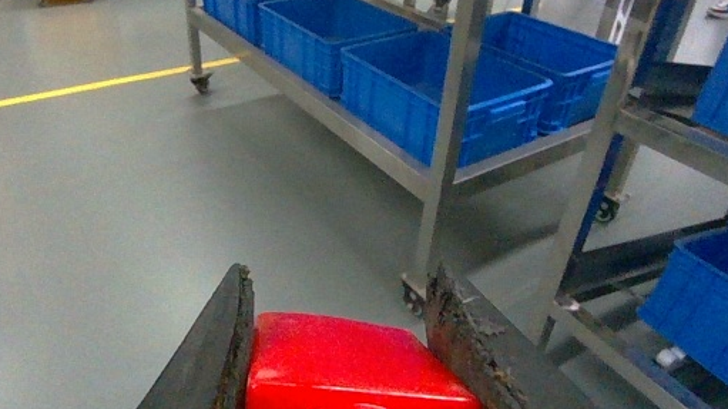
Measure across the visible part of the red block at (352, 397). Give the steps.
True size ≈ 3.0 cm
Opposite edges: (247, 397), (475, 397)
Apparent size = 475 - 247 = 228 px
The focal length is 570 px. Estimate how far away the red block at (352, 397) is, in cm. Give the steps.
Depth = focal length · true size / apparent size = 570 · 3.0 / 228 = 7.5 cm
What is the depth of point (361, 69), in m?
1.432
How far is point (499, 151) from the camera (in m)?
1.335
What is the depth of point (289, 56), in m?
1.749
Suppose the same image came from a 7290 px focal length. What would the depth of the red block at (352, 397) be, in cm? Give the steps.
Depth = focal length · true size / apparent size = 7290 · 3.0 / 228 = 95.9 cm
